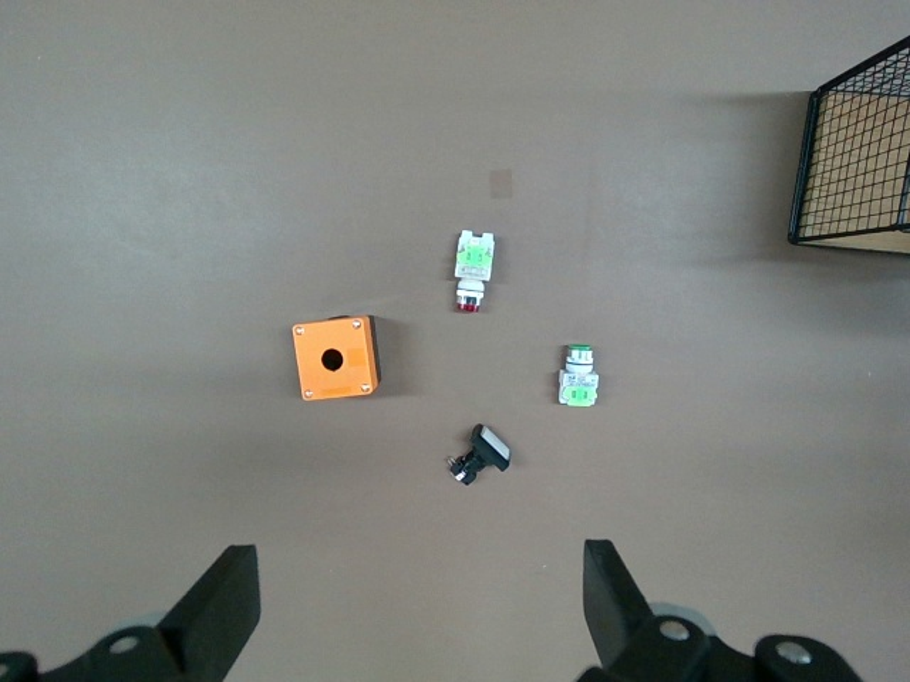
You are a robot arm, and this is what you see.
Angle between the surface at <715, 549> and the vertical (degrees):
90
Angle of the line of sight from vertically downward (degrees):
6
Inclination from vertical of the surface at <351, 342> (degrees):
89
